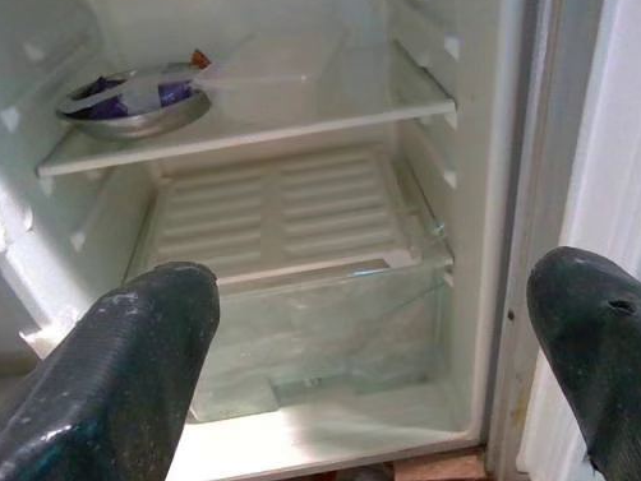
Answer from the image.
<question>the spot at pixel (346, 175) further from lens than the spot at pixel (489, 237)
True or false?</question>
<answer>true</answer>
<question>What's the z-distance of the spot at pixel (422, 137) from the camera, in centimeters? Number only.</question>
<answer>58.0</answer>
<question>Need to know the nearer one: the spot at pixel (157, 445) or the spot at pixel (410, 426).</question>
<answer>spot at pixel (157, 445)</answer>
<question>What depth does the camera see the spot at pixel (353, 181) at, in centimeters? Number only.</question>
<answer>65.1</answer>
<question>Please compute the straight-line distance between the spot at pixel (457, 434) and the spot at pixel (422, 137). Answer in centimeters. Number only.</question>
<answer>35.3</answer>
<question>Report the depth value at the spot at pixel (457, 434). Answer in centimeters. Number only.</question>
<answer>60.4</answer>
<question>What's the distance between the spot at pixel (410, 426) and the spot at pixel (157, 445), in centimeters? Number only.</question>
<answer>60.2</answer>
